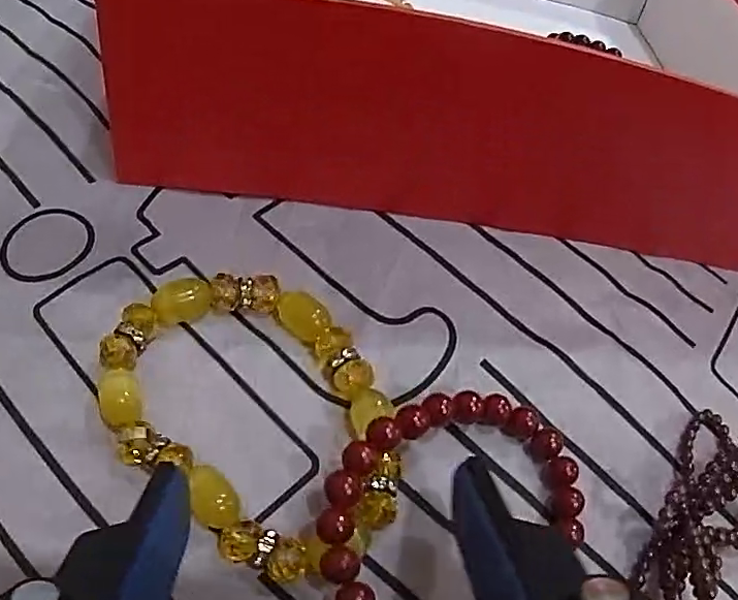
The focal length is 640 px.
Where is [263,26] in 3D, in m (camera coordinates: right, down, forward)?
(-0.023, -0.061, 0.132)

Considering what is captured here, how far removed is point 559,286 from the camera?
17.8cm

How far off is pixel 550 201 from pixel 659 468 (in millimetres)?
80

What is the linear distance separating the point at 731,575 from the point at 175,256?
0.169 metres

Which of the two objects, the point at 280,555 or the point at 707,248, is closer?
the point at 280,555

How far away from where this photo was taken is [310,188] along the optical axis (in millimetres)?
174

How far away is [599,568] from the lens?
132mm

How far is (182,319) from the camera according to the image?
14.8 centimetres

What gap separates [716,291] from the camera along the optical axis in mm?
190

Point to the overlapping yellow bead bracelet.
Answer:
(214, 411)

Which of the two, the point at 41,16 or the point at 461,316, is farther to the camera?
the point at 41,16

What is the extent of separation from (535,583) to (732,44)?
0.808 ft

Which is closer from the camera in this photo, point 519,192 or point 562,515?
point 562,515

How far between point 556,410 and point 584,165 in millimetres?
66

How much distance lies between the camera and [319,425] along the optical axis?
14.1 centimetres

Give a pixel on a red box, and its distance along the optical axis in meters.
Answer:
(451, 132), 0.157 meters

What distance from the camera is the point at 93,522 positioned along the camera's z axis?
117 millimetres

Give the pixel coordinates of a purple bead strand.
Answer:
(719, 514)

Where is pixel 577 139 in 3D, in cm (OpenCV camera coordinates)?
(5.5, -4.2, 15.7)

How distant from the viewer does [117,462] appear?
12.5 cm
